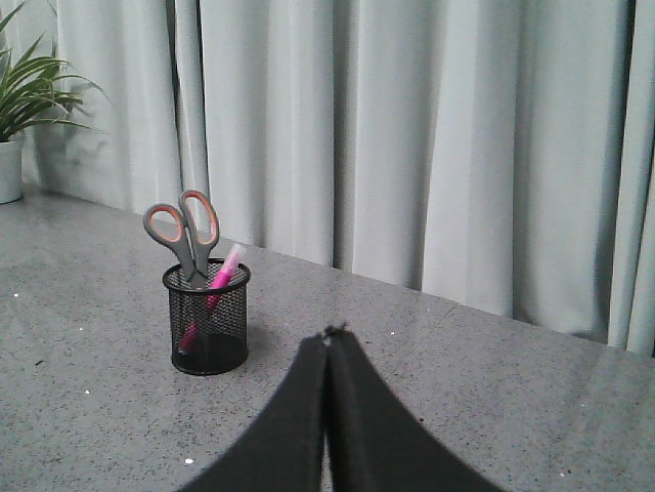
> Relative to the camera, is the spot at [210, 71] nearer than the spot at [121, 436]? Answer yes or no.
No.
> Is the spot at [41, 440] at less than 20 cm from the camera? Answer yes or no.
No.
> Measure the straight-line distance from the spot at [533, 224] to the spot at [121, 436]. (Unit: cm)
The distance is about 54.7 cm.
